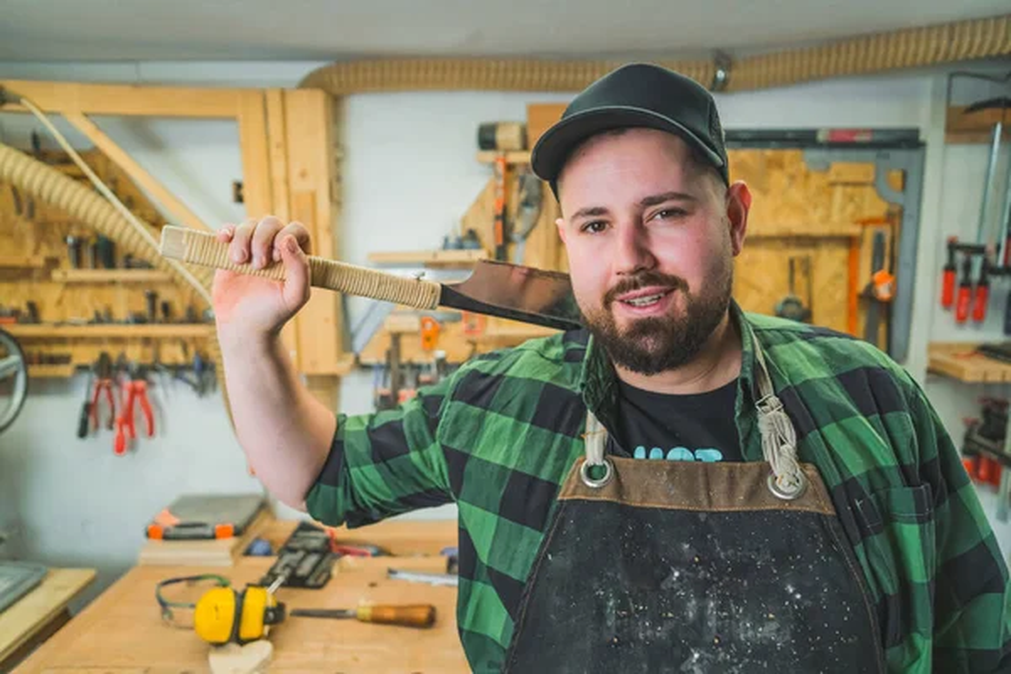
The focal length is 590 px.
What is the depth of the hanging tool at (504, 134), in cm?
218.4
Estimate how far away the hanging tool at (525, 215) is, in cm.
220.1
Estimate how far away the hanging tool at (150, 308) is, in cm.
228.9
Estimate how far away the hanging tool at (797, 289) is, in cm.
227.5
